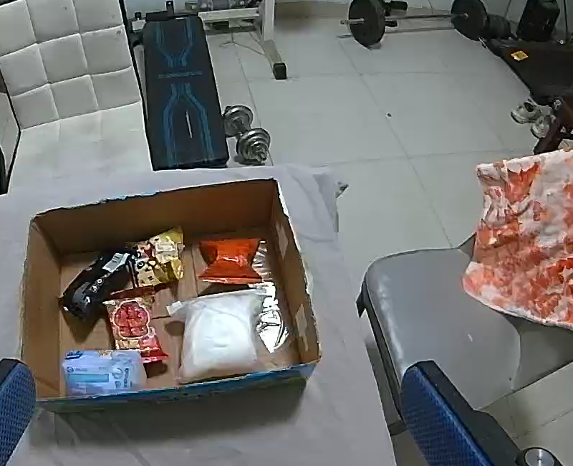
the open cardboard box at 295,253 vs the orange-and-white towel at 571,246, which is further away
That's the orange-and-white towel.
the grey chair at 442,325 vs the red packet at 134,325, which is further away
That's the grey chair.
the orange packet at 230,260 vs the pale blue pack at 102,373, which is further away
That's the orange packet.
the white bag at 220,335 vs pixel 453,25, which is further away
That's pixel 453,25.
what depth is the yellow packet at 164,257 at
Depth: 591 mm.
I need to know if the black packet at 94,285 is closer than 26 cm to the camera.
No
